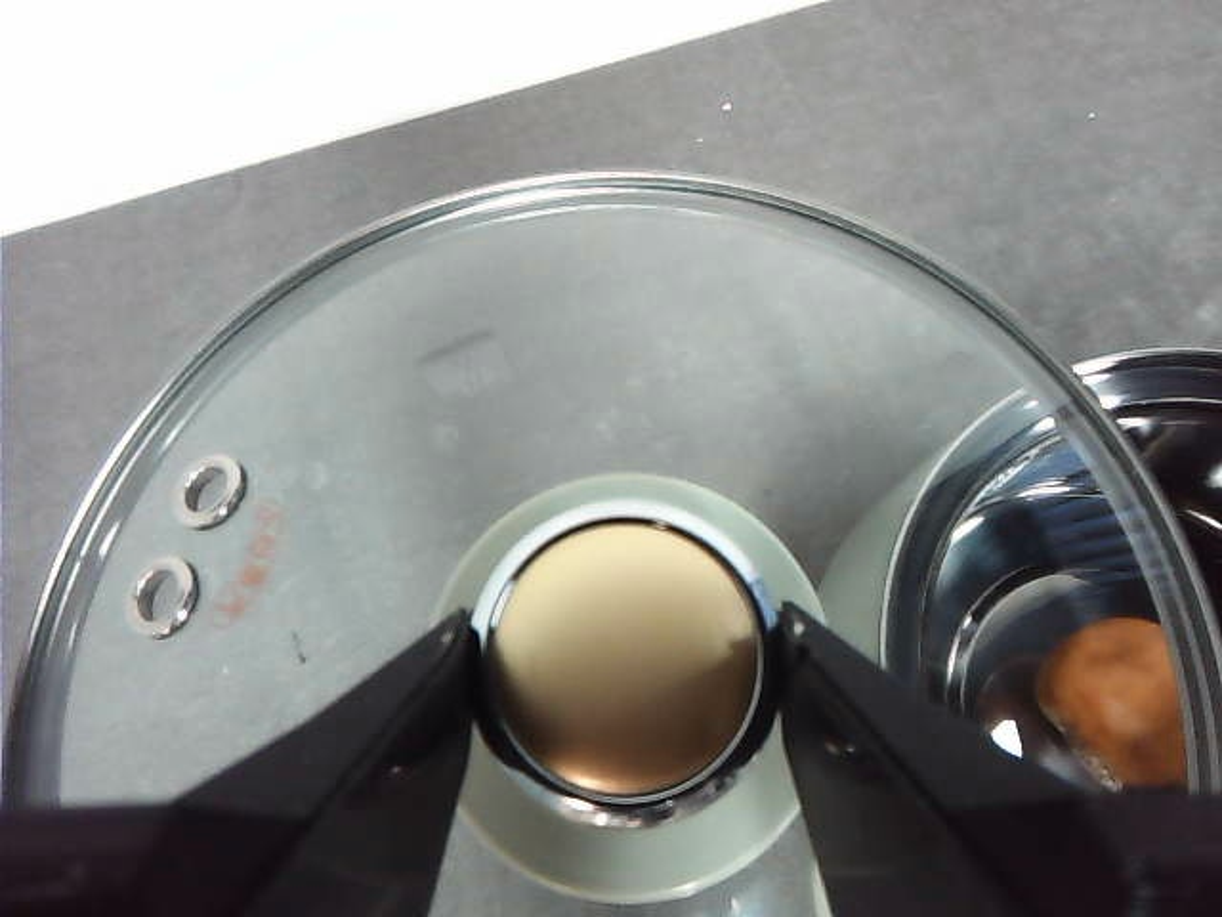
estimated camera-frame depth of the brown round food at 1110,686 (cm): 33.2
